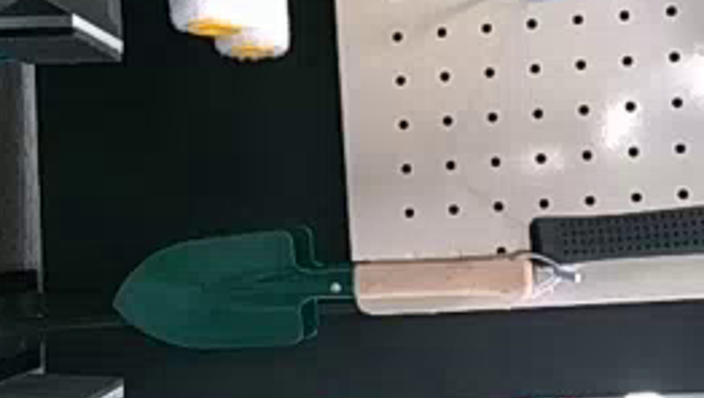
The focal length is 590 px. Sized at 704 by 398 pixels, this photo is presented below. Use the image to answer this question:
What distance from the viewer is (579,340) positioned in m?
0.394

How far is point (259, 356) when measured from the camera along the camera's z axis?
0.431m

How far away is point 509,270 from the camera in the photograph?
0.935ft

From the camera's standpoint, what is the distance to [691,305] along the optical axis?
0.382 meters

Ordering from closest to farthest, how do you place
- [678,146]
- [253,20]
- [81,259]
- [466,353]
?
[253,20] < [678,146] < [466,353] < [81,259]

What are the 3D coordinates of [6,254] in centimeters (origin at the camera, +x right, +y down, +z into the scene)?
(-25.5, 4.1, 44.1)

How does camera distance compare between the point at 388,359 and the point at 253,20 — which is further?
the point at 388,359

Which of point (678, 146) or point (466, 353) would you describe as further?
point (466, 353)

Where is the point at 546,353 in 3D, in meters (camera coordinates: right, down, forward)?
(0.136, 0.108, 0.397)

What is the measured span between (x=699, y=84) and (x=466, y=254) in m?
0.183

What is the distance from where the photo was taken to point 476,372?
0.405m

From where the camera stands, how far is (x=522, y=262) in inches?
11.23

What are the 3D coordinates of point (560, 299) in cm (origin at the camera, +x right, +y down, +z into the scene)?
(13.4, 6.5, 36.6)

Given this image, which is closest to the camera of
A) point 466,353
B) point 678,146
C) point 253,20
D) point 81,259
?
point 253,20

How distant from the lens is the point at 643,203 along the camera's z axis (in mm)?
363

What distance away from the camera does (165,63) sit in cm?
43.3

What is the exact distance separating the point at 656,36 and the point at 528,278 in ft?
0.642

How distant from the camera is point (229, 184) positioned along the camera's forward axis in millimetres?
427

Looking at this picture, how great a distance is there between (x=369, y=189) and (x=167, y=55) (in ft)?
0.592

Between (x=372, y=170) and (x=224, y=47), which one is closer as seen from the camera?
(x=224, y=47)

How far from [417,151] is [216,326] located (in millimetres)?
170

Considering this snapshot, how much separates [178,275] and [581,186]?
251 millimetres

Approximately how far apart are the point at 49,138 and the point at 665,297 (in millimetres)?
448
